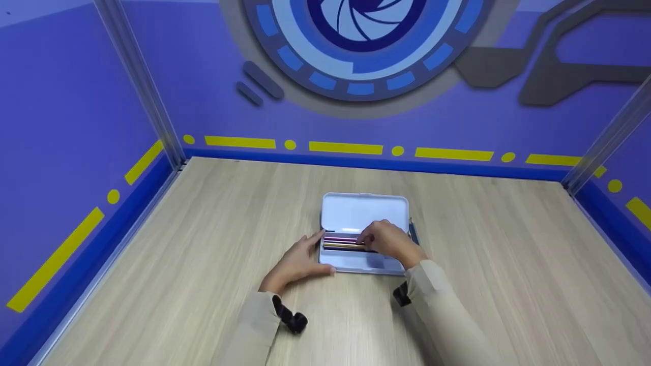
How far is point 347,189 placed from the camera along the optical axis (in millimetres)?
756

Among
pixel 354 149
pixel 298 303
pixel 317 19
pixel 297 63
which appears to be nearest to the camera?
pixel 298 303

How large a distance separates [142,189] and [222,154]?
0.236 meters

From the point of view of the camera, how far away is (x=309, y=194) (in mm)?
738

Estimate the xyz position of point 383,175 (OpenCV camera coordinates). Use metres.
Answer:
(0.184, -0.008, 0.798)

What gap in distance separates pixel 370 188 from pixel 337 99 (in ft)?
0.853

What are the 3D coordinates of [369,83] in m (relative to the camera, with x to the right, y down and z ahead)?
(0.120, -0.236, 0.673)

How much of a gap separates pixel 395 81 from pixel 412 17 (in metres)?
0.141

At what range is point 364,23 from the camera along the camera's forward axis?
23.01 inches

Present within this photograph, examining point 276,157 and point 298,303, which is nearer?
point 298,303

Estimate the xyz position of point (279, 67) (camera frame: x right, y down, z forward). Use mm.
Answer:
(-104, -273, 661)

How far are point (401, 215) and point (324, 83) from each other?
0.378 meters

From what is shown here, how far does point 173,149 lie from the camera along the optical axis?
0.833 metres

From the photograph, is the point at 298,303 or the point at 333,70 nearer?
the point at 298,303

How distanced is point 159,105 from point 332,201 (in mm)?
545

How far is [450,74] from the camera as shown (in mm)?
647

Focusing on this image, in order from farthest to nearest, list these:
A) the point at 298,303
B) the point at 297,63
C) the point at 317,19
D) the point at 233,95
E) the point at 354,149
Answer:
the point at 354,149
the point at 233,95
the point at 297,63
the point at 317,19
the point at 298,303

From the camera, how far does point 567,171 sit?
793 mm

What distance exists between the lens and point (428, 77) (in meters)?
0.651

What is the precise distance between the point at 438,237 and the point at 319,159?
397 mm

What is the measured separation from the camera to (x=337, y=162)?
0.820 metres

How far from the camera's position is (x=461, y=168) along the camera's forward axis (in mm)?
807

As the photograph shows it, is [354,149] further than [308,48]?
Yes
